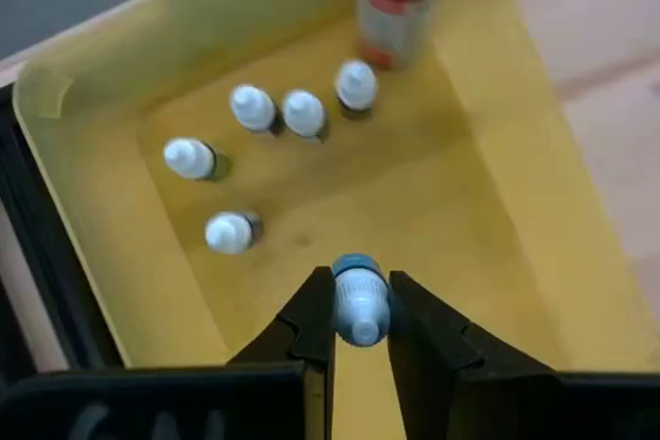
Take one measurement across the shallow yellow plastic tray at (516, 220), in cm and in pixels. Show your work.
True size ≈ 25.0 cm
Edge pixels: (49, 184), (590, 184)
Size in pixels = 590 - 49 = 541 px
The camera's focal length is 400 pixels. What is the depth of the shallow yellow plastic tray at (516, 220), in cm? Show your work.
Distance = focal length · true size / size in pixels = 400 · 25.0 / 541 = 18.5 cm
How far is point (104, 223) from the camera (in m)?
0.219
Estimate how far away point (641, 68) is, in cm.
19.6
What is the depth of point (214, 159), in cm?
19.2
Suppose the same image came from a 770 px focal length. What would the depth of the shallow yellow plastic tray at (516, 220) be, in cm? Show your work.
Distance = focal length · true size / size in pixels = 770 · 25.0 / 541 = 35.6 cm
